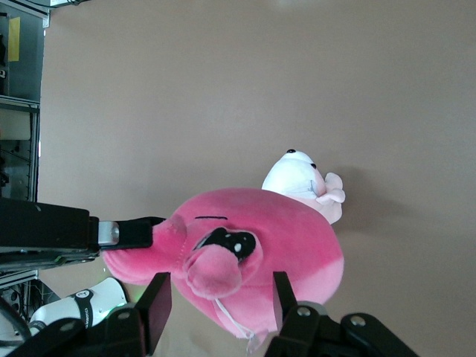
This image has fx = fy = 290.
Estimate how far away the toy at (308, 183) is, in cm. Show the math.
Real size ~ 11.9 cm
Edge pixels: (274, 166), (343, 201)
Apparent size = sqrt((343 - 274)**2 + (201 - 166)**2) = 77 px
Depth = focal length * real size / apparent size = 290 * 11.9 / 77 = 44.8 cm
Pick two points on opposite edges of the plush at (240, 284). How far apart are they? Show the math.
Real size ~ 12.8 cm
Edge pixels: (191, 198), (268, 331)
Apparent size = sqrt((268 - 191)**2 + (331 - 198)**2) = 154 px
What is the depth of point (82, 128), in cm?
109.3
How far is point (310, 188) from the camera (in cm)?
43.6
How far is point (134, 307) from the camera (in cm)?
11.9
